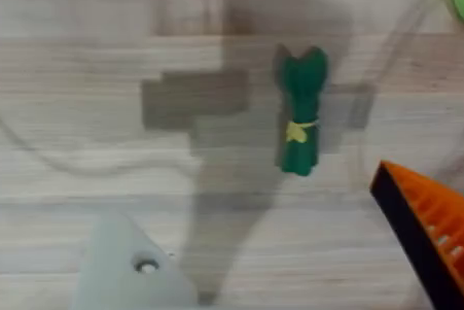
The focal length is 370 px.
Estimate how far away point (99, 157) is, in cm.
32.0
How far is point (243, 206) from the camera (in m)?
0.340
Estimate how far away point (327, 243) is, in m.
0.356
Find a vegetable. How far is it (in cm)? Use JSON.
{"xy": [300, 112], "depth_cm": 28.5}
